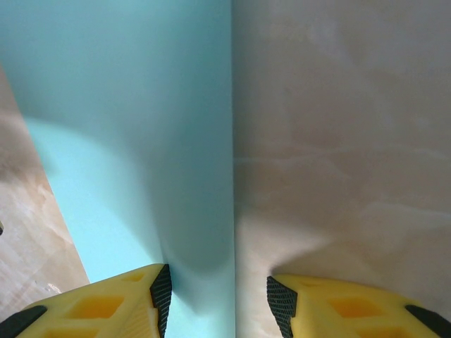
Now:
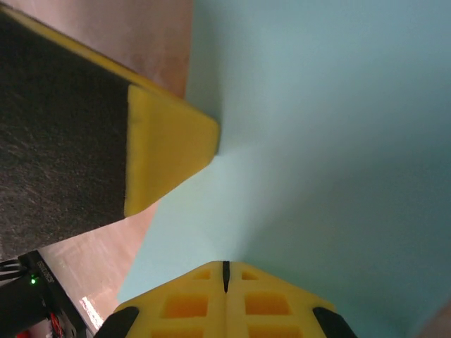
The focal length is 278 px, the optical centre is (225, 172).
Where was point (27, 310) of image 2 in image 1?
out of view
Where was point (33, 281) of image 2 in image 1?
out of view
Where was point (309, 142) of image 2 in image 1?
[159, 248]
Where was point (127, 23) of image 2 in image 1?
out of view
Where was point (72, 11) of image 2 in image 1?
out of view
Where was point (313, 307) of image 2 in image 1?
on the gripper
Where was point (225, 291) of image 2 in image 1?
on the gripper
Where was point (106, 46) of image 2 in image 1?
out of view
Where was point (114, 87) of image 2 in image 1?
moved
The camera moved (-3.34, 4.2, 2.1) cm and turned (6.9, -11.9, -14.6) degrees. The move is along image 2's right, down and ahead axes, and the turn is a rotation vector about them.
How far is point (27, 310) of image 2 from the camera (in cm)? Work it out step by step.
Match in image 1: out of view, so can't triangulate
Estimated depth ≈ 32.4 cm
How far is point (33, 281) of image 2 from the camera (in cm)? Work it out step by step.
Match in image 1: out of view, so can't triangulate
Estimated depth ≈ 34.2 cm
